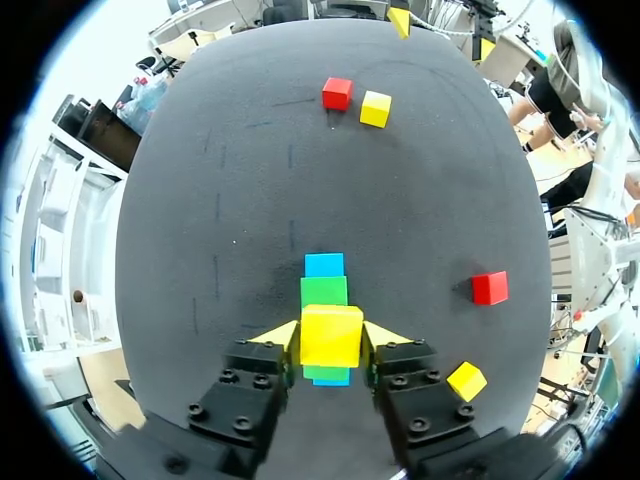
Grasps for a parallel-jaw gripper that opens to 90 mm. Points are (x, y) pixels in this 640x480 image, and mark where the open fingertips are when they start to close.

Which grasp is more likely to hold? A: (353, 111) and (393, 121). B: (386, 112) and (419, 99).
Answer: A

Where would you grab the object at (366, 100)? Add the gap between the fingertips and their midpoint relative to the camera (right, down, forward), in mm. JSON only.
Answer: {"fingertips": [[353, 109], [395, 119]], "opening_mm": 53, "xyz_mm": [54, -158, 216]}

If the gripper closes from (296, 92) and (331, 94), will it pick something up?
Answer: No

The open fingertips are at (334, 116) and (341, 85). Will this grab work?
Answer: Yes

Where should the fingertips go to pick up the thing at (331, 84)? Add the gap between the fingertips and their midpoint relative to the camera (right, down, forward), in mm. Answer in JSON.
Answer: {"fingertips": [[318, 96], [358, 103]], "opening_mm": 53, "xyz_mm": [10, -184, 220]}

